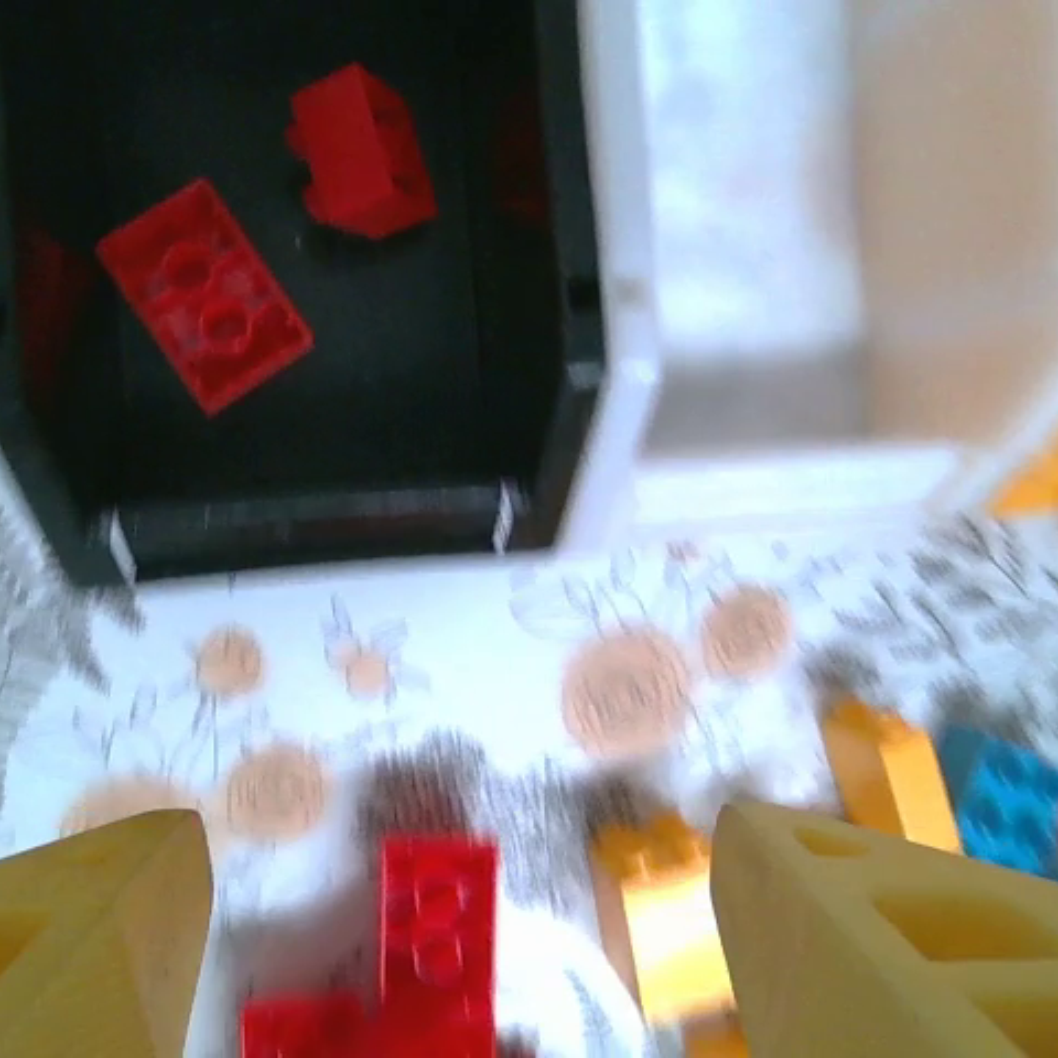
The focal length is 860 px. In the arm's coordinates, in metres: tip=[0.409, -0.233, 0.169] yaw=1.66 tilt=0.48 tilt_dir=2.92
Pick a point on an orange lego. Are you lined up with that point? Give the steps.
Orange lego: at (882, 759)
Where the gripper would land: (372, 653)
Offset right in the picture ≈ 0.140 m
Offset up in the picture ≈ -0.031 m
Picture right, in the arm's axes = (cos(yaw), sin(yaw)) = (cos(1.66), sin(1.66)) = (-0.089, 0.996)
Picture up, in the arm's axes = (-sin(yaw), cos(yaw)) = (-0.996, -0.089)
Move = offset right * picture right + offset up * picture up = 0.140 * (-0.089, 0.996) + (-0.031) * (-0.996, -0.089) = (0.018, 0.142) m
Target = tip + move = (0.409, -0.233) + (0.018, 0.142) = (0.427, -0.091) m
Length of the move = sqrt(0.018^2 + 0.142^2) = 0.143 m
Lined up (within 0.02 m)? 0.143 >= 0.02, so no
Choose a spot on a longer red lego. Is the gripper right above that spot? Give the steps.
Longer red lego: at (181, 263)
Where the gripper would land: (372, 653)
Offset right in the picture ≈ -0.048 m
Offset up in the picture ≈ 0.102 m
Picture right, in the arm's axes = (cos(yaw), sin(yaw)) = (cos(1.66), sin(1.66)) = (-0.089, 0.996)
Picture up, in the arm's axes = (-sin(yaw), cos(yaw)) = (-0.996, -0.089)
Move = offset right * picture right + offset up * picture up = -0.048 * (-0.089, 0.996) + 0.102 * (-0.996, -0.089) = (-0.097, -0.057) m
Target = tip + move = (0.409, -0.233) + (-0.097, -0.057) = (0.312, -0.290) m
Length of the move = sqrt((-0.097)^2 + (-0.057)^2) = 0.113 m
Lined up (within 0.02 m)? 0.113 >= 0.02, so no
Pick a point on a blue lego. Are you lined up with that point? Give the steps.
Blue lego: at (1008, 794)
Where the gripper would land: (372, 653)
Offset right in the picture ≈ 0.189 m
Offset up in the picture ≈ -0.046 m
Picture right, in the arm's axes = (cos(yaw), sin(yaw)) = (cos(1.66), sin(1.66)) = (-0.089, 0.996)
Picture up, in the arm's axes = (-sin(yaw), cos(yaw)) = (-0.996, -0.089)
Move = offset right * picture right + offset up * picture up = 0.189 * (-0.089, 0.996) + (-0.046) * (-0.996, -0.089) = (0.029, 0.192) m
Target = tip + move = (0.409, -0.233) + (0.029, 0.192) = (0.438, -0.041) m
Length of the move = sqrt(0.029^2 + 0.192^2) = 0.194 m
Lined up (within 0.02 m)? 0.194 >= 0.02, so no
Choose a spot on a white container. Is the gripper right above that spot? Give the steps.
White container: at (862, 197)
Where the gripper would land: (372, 653)
Offset right in the picture ≈ 0.145 m
Offset up in the picture ≈ 0.132 m
Picture right, in the arm's axes = (cos(yaw), sin(yaw)) = (cos(1.66), sin(1.66)) = (-0.089, 0.996)
Picture up, in the arm's axes = (-sin(yaw), cos(yaw)) = (-0.996, -0.089)
Move = offset right * picture right + offset up * picture up = 0.145 * (-0.089, 0.996) + 0.132 * (-0.996, -0.089) = (-0.144, 0.133) m
Target = tip + move = (0.409, -0.233) + (-0.144, 0.133) = (0.265, -0.100) m
Length of the move = sqrt((-0.144)^2 + 0.133^2) = 0.196 m
Lined up (within 0.02 m)? 0.196 >= 0.02, so no
